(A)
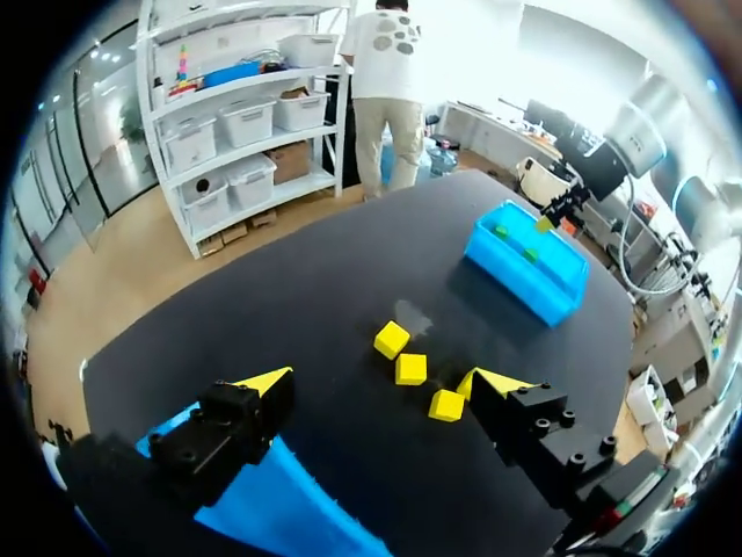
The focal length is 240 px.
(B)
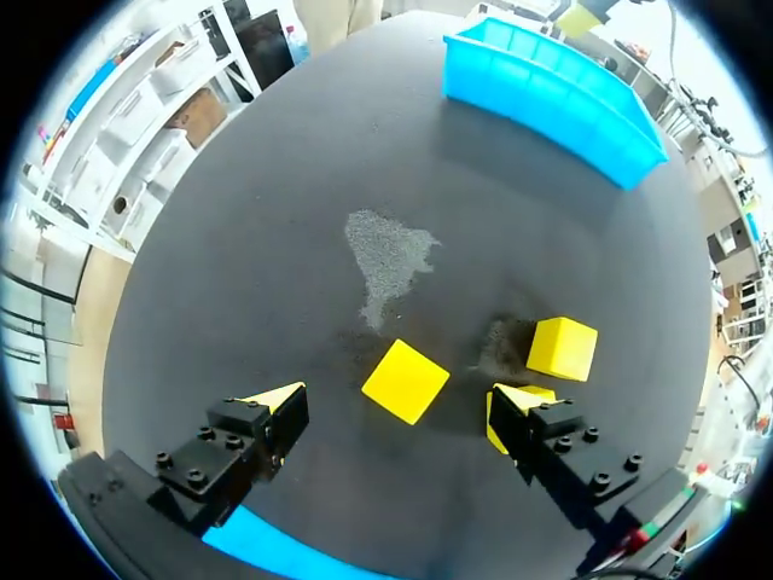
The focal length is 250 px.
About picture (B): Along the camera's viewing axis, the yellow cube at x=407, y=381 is 111 mm out.
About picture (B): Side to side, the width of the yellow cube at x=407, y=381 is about 31 mm.
